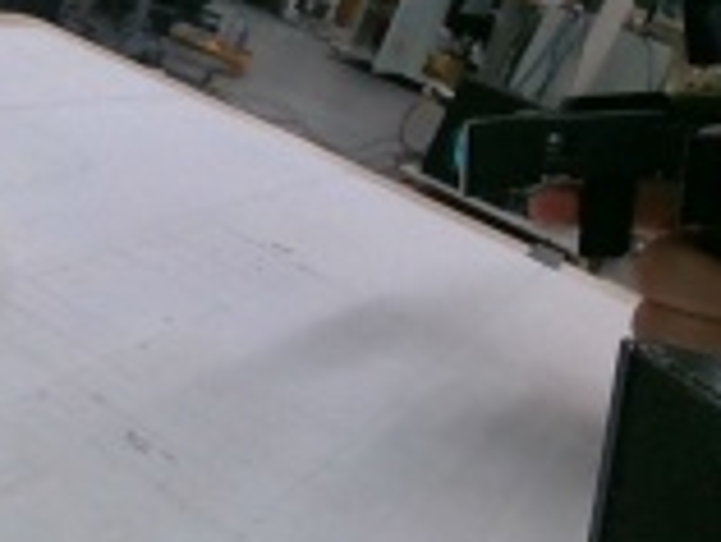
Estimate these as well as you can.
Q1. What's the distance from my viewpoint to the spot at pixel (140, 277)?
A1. 0.369 m

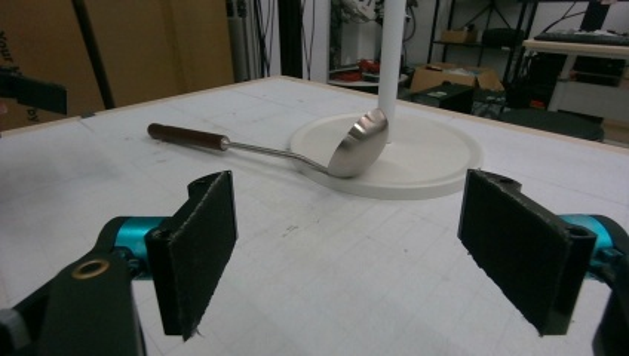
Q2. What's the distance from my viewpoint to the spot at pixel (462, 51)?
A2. 3.002 m

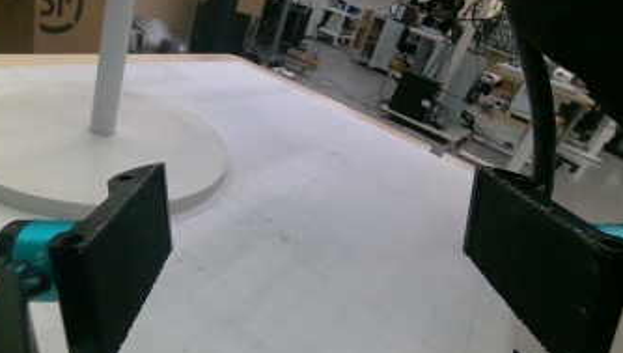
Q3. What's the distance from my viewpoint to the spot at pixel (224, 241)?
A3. 0.267 m

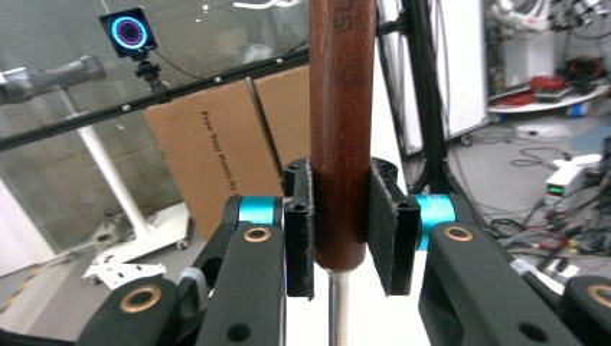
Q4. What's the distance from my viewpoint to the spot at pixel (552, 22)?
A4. 2.076 m

